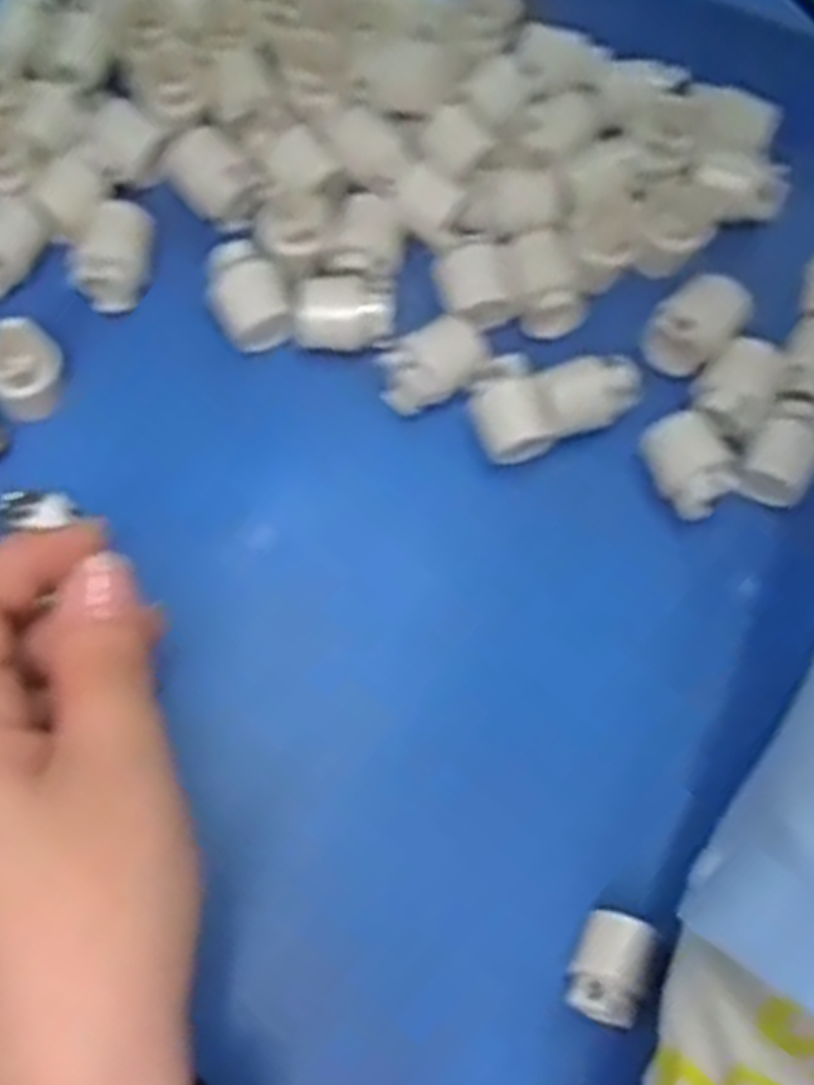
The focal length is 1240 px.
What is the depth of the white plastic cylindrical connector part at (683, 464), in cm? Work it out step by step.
Endpoints: (651, 425), (715, 510)
Real size ≈ 3.1 cm
Size in the image = √((715 − 651)² + (510 − 425)²) = 106 px
Depth = focal length × real size ÷ size in the image = 1240 × 3.1 ÷ 106 = 36.3 cm
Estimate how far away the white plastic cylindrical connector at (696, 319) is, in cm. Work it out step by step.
Endpoints: (649, 366), (740, 283)
Real size ≈ 3.8 cm
Size in the image = √((740 − 649)² + (366 − 283)²) = 123 px
Depth = focal length × real size ÷ size in the image = 1240 × 3.8 ÷ 123 = 38.3 cm
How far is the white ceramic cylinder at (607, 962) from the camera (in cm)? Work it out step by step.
Endpoints: (632, 914), (594, 1024)
Real size ≈ 3.1 cm
Size in the image = √((632 − 594)² + (1024 − 914)²) = 116 px
Depth = focal length × real size ÷ size in the image = 1240 × 3.1 ÷ 116 = 33.1 cm
